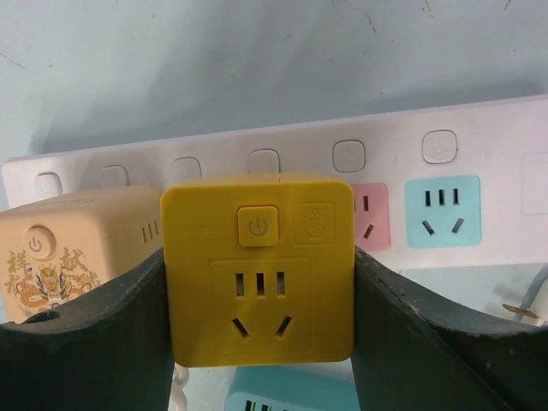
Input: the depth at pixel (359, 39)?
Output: 198 millimetres
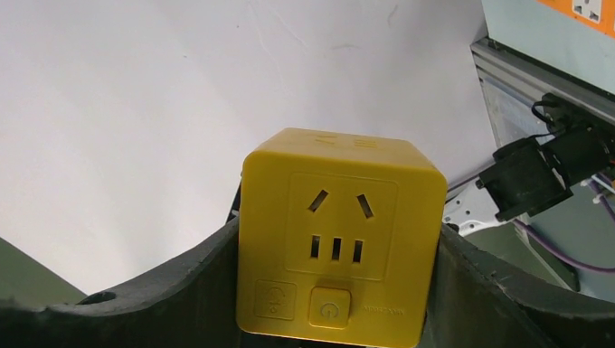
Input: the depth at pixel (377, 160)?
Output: 112 millimetres
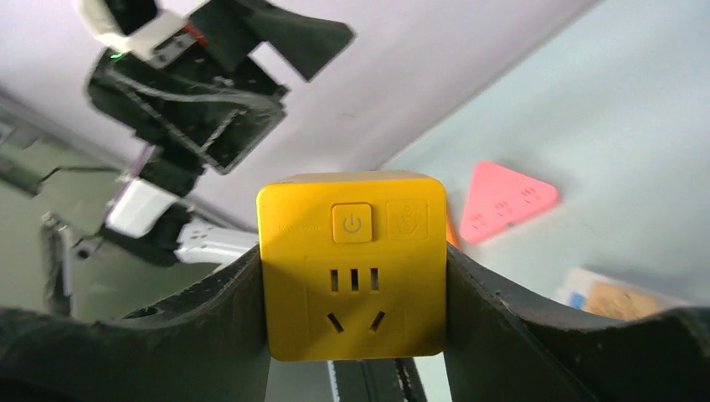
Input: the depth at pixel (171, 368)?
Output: 60 millimetres
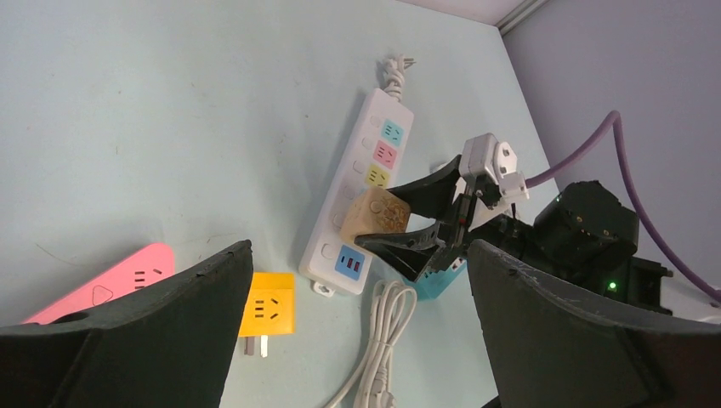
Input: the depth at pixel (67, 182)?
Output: 338 millimetres
